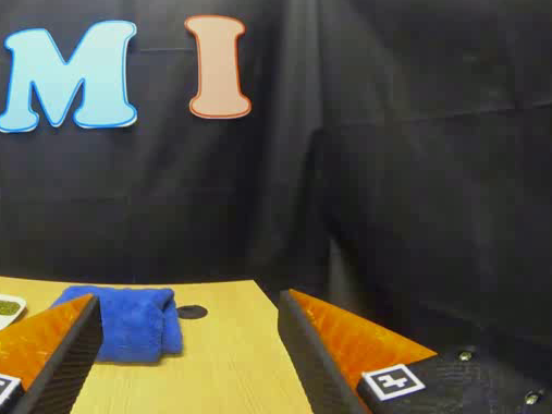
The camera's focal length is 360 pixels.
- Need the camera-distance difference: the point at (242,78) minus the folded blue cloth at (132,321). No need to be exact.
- ~0.45 metres.
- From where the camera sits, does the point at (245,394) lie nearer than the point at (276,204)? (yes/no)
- Yes.
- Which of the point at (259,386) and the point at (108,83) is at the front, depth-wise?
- The point at (259,386).
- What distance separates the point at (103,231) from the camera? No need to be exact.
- ~0.76 metres.
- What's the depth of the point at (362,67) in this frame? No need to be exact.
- ~0.78 metres.
